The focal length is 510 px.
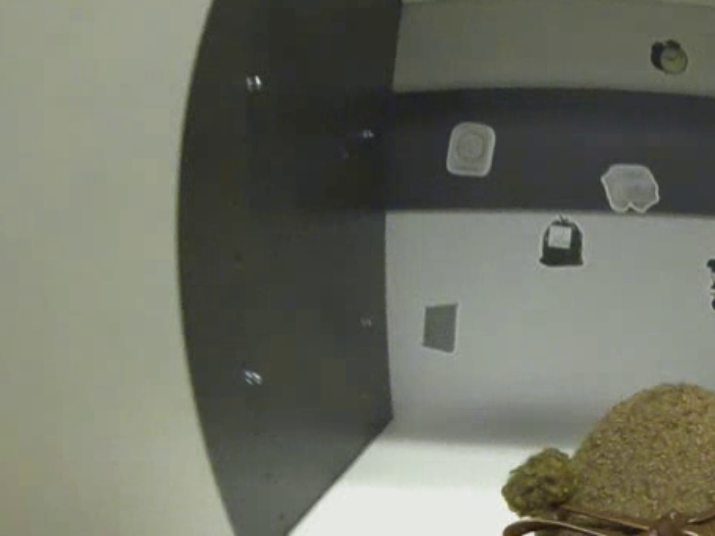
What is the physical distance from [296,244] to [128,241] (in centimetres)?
15.4

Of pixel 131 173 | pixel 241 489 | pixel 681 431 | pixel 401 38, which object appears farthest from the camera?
pixel 401 38

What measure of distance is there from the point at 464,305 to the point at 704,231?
22.7 centimetres

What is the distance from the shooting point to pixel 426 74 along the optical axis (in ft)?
1.408

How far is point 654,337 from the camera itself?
14.80 inches

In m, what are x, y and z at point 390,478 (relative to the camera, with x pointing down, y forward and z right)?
(0.177, 0.350, 0.015)

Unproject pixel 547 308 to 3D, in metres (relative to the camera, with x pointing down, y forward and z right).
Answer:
(0.040, 0.411, 0.164)

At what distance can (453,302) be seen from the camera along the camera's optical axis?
0.443 metres

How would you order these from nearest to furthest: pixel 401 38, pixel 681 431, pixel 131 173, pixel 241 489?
1. pixel 681 431
2. pixel 131 173
3. pixel 241 489
4. pixel 401 38

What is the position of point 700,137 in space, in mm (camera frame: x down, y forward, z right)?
(-136, 340, 278)

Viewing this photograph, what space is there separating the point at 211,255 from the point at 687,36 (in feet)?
1.392

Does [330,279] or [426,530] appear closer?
[426,530]

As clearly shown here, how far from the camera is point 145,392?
0.532 ft

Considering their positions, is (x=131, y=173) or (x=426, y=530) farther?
(x=426, y=530)

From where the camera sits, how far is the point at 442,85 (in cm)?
42.4

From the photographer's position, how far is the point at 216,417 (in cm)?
22.6

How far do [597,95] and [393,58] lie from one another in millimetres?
191

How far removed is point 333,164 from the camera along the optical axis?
0.352 metres

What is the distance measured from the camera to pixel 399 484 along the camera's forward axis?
340mm

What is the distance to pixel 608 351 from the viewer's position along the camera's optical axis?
1.292 ft

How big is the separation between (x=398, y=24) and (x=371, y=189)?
0.618 feet

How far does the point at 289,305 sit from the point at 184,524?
16.2 centimetres

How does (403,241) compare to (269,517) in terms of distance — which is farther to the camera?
(403,241)
